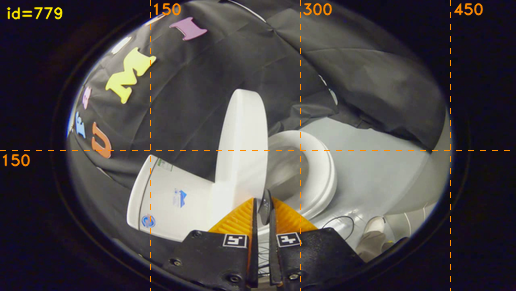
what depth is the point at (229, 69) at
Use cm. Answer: 68.3
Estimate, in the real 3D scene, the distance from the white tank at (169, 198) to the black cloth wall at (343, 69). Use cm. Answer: 93.4
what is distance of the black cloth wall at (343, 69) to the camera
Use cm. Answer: 40.4
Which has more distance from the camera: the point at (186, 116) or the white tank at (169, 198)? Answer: point at (186, 116)
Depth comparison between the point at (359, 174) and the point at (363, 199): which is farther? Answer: point at (359, 174)
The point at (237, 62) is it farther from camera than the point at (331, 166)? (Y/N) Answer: Y
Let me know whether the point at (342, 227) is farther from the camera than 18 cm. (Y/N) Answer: Y
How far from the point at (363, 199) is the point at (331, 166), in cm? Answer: 39.5
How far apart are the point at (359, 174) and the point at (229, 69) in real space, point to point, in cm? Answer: 103.8
